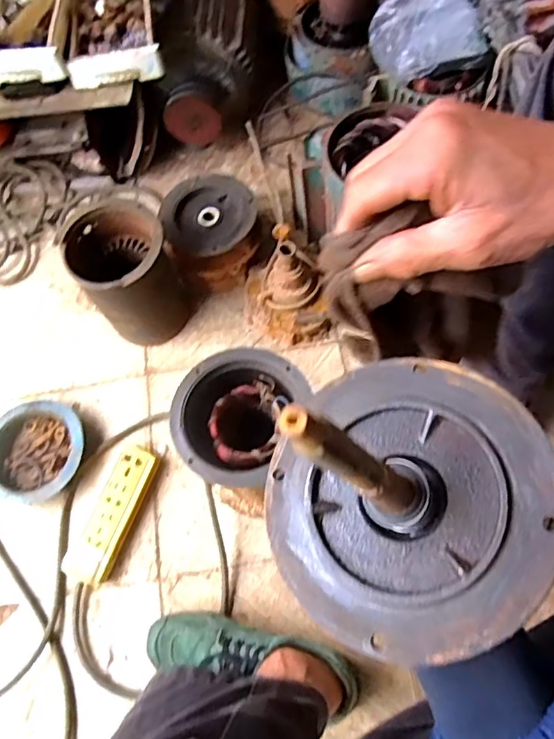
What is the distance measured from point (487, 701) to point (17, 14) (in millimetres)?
981

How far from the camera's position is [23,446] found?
814 mm

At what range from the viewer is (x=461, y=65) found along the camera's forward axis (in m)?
0.80

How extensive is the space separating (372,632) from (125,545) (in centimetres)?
57.2

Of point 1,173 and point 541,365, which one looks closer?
point 541,365

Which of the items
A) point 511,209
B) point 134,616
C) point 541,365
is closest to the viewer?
point 511,209

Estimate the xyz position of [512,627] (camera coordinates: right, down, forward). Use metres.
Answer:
(0.104, 0.114, 0.237)

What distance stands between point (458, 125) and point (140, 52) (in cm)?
66.9

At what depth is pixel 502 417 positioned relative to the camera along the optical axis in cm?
26.4

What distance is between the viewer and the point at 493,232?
0.25m

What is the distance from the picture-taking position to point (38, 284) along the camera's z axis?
94.5cm

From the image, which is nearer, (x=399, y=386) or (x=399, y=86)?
(x=399, y=386)

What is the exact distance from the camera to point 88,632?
714mm

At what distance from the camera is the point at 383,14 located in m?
0.82

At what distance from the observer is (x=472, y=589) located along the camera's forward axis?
0.25 meters

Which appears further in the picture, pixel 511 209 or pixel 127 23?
pixel 127 23

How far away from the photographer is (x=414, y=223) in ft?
0.90

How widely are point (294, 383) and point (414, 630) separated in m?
0.33

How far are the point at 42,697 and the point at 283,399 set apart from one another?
50.6 centimetres

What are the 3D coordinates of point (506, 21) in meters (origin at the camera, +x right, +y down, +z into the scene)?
(0.300, -0.454, 0.711)

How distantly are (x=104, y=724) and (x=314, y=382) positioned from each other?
525 mm

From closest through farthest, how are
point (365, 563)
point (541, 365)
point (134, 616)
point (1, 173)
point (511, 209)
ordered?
point (511, 209) < point (365, 563) < point (541, 365) < point (134, 616) < point (1, 173)

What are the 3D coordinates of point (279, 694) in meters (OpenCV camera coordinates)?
(0.002, 0.277, 0.457)
